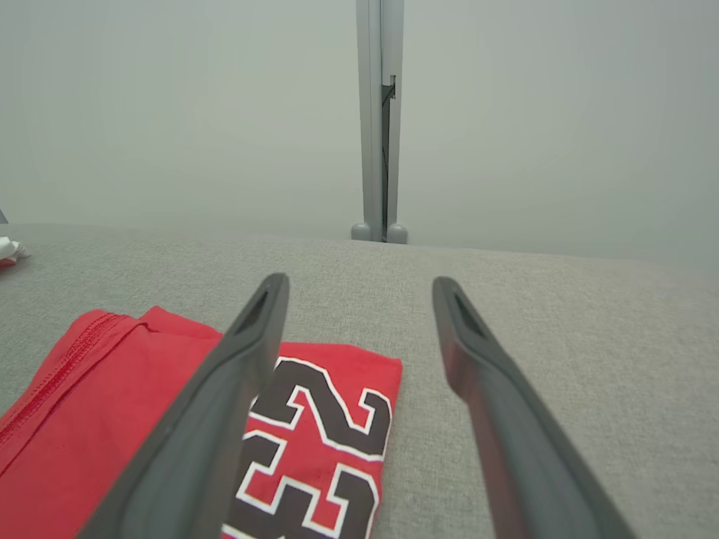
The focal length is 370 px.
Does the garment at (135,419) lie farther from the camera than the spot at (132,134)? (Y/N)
N
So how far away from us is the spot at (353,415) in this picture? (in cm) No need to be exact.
20 centimeters
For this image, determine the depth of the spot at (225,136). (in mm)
674 millimeters
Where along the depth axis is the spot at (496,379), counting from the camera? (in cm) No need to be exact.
7 centimeters
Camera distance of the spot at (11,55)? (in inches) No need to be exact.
26 inches
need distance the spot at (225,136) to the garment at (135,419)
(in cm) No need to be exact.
60 centimeters
